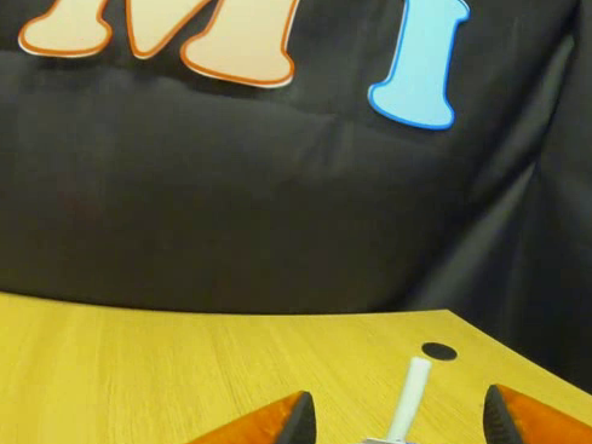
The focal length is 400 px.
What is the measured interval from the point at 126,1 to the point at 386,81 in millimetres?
385

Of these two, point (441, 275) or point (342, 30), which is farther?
point (441, 275)

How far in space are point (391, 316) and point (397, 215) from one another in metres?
0.189

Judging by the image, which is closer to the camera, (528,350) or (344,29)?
(344,29)

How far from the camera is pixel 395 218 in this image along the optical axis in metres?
0.579

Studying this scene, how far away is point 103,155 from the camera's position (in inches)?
16.22

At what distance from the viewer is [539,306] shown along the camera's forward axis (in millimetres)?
636

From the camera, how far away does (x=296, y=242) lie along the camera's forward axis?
0.535 metres

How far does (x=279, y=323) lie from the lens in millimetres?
517

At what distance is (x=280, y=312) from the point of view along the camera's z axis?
0.558 m

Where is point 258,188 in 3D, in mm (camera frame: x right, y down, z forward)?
(-49, -49, 494)

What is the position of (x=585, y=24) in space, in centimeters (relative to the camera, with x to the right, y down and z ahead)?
(60.0, -52.7, 57.9)

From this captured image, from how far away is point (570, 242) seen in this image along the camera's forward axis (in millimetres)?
595

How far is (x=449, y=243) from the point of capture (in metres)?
0.646

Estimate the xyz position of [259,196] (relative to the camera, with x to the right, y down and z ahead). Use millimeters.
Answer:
(-48, -37, 499)

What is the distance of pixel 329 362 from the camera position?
0.432 metres

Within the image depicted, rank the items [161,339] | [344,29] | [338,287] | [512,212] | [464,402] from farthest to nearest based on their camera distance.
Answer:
[512,212]
[338,287]
[344,29]
[161,339]
[464,402]

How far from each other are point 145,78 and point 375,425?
19.10 inches

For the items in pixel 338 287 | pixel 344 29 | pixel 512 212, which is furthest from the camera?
pixel 512 212

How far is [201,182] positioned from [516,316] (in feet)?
2.155

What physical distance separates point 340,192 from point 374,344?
242 mm

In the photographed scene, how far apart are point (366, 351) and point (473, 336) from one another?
0.699ft

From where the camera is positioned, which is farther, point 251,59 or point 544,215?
point 544,215
